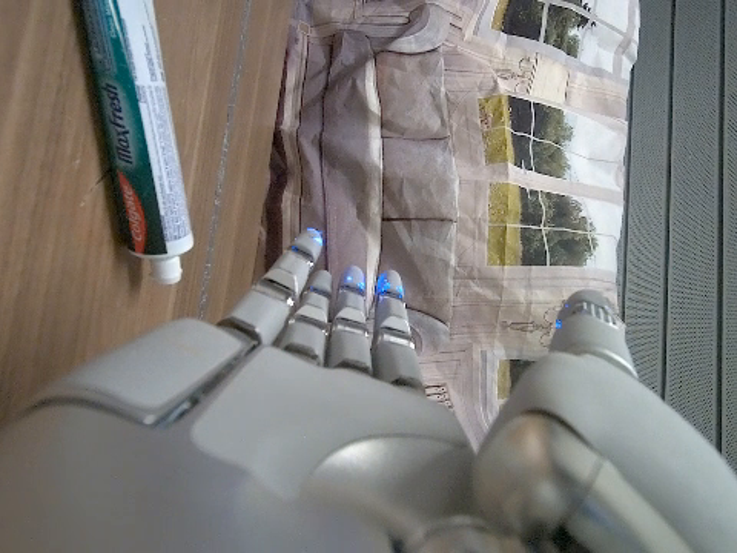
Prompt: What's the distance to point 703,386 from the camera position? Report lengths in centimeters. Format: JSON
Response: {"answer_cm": 116.0}

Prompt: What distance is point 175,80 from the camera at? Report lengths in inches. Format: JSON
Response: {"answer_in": 10.6}

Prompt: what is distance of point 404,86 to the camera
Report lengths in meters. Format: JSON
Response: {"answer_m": 0.726}

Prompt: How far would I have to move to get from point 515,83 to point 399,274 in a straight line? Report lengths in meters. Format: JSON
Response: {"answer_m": 0.471}

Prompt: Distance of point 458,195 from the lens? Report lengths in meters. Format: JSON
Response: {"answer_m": 0.657}

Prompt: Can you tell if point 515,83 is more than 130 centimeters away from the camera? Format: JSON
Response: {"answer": false}

